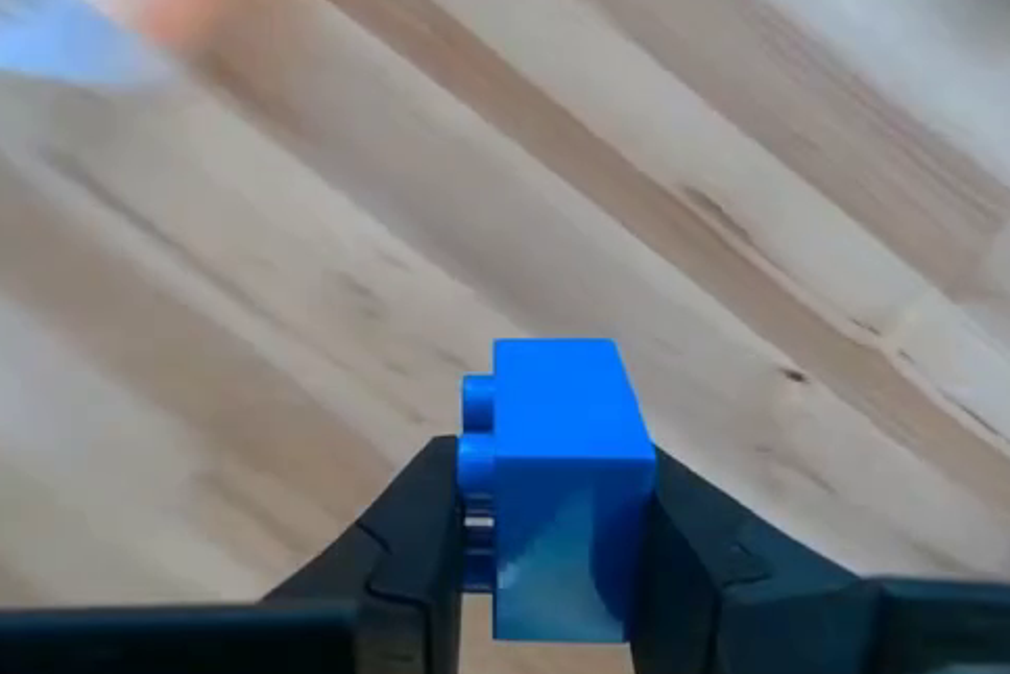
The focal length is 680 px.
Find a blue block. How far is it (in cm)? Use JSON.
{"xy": [554, 443], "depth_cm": 8.4}
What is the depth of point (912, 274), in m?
0.21
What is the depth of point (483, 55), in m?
0.20
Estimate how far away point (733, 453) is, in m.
0.22
